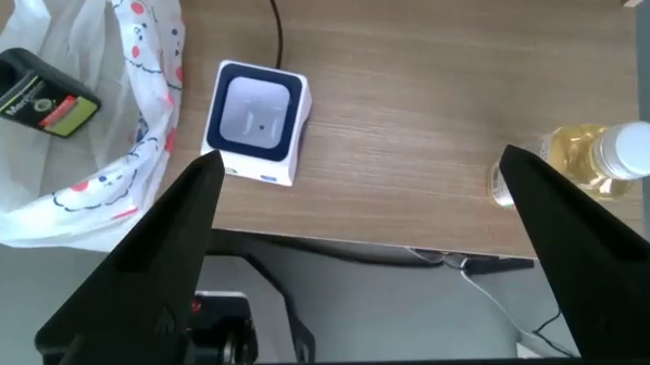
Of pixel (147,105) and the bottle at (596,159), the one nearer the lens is the bottle at (596,159).
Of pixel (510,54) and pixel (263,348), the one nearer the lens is pixel (510,54).
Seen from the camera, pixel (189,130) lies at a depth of 0.43 metres.
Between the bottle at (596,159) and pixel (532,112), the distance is 0.19 metres.
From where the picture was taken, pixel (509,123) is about 0.44 metres away.
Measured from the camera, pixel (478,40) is 0.46 metres away.
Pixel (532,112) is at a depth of 0.44 metres.
